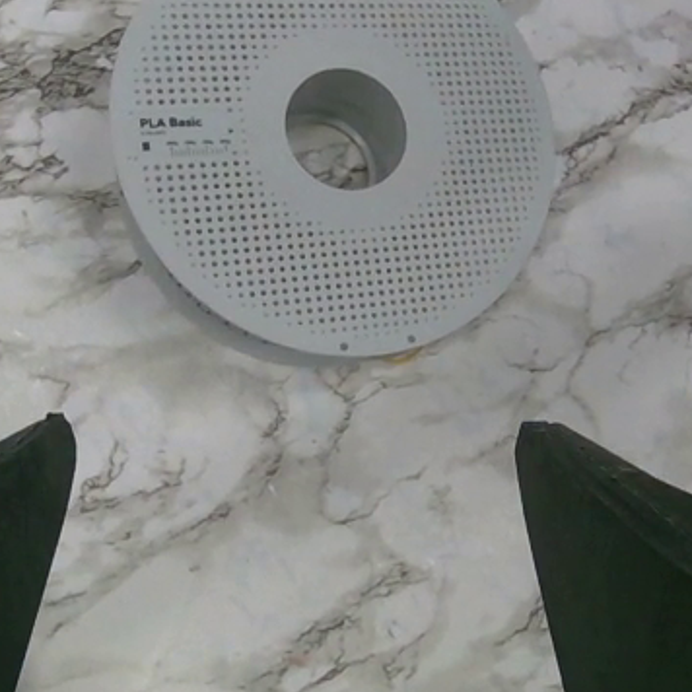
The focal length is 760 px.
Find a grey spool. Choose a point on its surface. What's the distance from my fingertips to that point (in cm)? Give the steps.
Where the fingertips would meet: at (301, 443), depth ≈ 14.9 cm
Grey spool: at (300, 18), depth ≈ 33.0 cm
Ahead = object depth - fingertip depth = 33.0 - 14.9 = 18.1 cm
Right of the fingertips ≈ -0.8 cm
Down from the fingertips ≈ -16.2 cm
Total distance = √(ahead² + right² + down²) = √(18.1² + (-0.8)² + (-16.2)²) = 24.3 cm
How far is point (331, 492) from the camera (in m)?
0.38
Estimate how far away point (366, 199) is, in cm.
32.9
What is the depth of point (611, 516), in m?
0.11
